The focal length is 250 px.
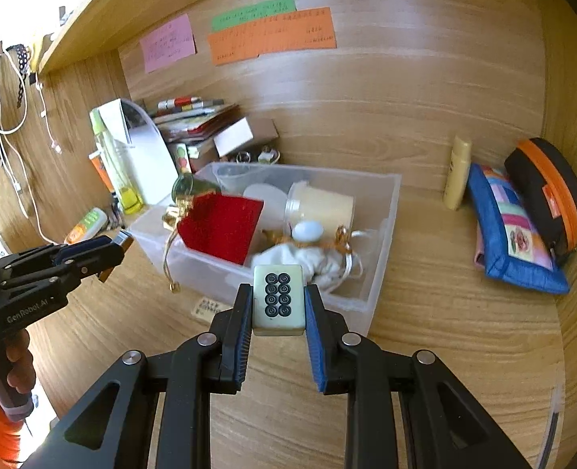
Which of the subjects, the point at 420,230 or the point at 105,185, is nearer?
the point at 420,230

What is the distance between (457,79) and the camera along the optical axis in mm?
219

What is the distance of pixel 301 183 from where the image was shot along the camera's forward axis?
252 millimetres

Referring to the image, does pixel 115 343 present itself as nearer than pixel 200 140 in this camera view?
Yes

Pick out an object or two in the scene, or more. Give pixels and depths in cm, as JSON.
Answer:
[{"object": "mahjong tile", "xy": [277, 296], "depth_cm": 11.3}, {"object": "eraser", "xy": [207, 307], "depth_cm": 22.8}]

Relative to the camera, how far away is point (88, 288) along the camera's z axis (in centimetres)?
27.0

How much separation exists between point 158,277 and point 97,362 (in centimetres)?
13.5

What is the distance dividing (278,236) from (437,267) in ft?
0.572

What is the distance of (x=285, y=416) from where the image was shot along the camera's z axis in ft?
0.482

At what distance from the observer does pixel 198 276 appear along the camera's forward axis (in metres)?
0.214

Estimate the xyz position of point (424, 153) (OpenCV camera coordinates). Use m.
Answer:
(0.200, -0.116, 0.308)

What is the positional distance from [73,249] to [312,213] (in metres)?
0.221

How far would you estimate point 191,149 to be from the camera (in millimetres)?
335

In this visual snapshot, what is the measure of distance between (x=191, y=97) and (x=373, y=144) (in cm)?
33.4

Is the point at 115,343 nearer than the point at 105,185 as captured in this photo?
Yes

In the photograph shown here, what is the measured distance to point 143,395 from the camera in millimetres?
53

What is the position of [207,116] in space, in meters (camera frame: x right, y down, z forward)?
(-0.119, -0.176, 0.323)

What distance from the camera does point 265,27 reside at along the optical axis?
0.871ft
